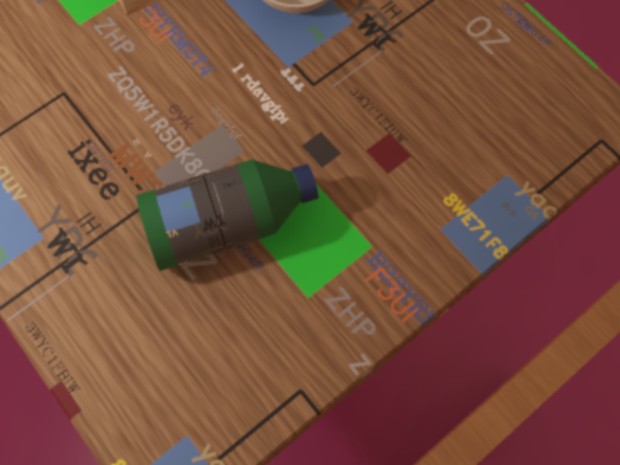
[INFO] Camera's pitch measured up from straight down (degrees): 20
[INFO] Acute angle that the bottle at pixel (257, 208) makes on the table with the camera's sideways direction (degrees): 19
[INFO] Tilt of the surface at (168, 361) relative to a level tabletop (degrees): 0
